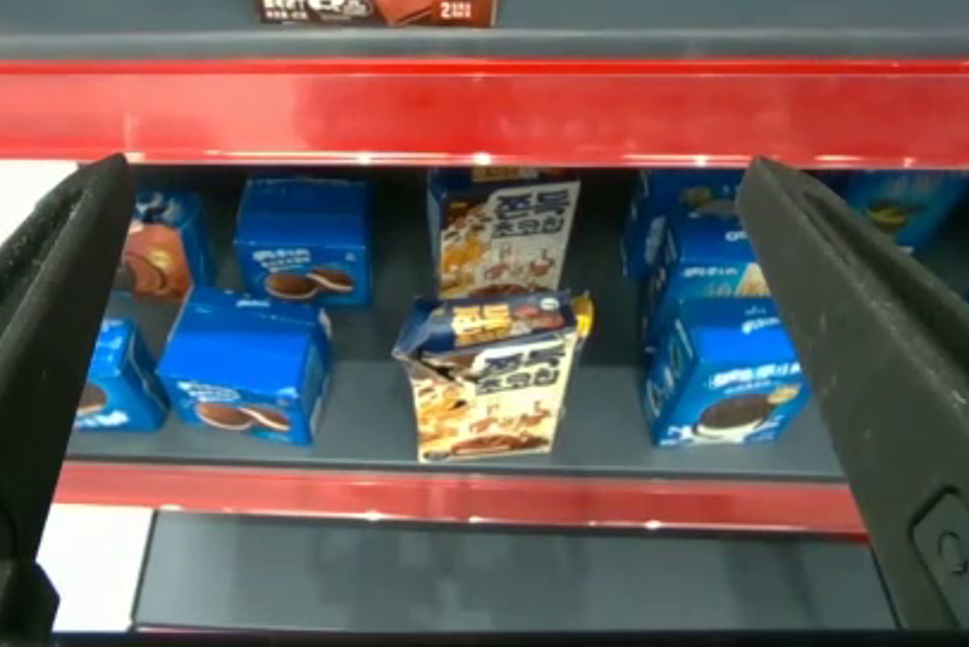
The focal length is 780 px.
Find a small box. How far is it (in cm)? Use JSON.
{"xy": [304, 218], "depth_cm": 61.1}
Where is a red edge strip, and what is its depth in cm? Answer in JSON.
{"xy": [418, 495], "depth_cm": 57.0}
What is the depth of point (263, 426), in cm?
56.0
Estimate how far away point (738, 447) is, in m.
0.568
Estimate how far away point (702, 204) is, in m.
0.568
